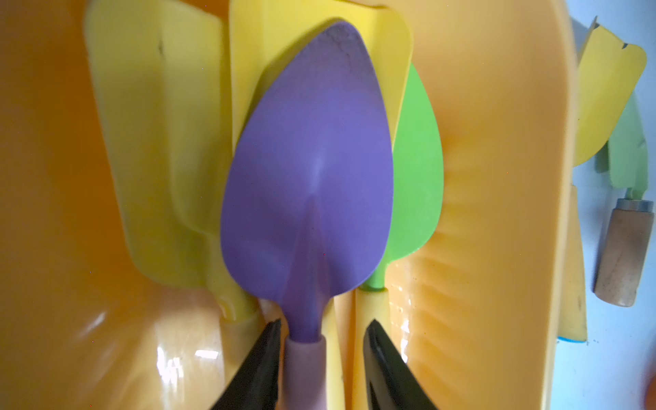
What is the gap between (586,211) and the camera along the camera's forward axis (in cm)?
19.8

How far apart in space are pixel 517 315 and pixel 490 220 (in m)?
0.036

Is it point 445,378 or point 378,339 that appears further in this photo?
point 445,378

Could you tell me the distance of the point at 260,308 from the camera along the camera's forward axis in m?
0.085

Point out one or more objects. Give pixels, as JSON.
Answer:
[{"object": "purple shovel", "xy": [309, 159]}]

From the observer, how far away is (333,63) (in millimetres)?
78

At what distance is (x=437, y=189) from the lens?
0.107m

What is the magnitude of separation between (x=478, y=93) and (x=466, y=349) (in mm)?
113

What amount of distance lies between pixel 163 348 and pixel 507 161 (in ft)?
0.529

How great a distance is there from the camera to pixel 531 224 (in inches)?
3.45

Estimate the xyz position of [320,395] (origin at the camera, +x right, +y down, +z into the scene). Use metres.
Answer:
(-0.001, 0.063, 0.079)

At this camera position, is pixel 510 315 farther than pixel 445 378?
No

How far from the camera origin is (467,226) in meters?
0.111

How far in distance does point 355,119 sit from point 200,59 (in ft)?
0.170

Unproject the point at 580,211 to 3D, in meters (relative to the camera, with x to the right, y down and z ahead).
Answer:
(0.218, 0.009, 0.195)

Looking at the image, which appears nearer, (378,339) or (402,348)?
(378,339)

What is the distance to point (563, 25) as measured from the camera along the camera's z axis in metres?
0.071

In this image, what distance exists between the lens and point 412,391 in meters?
0.061
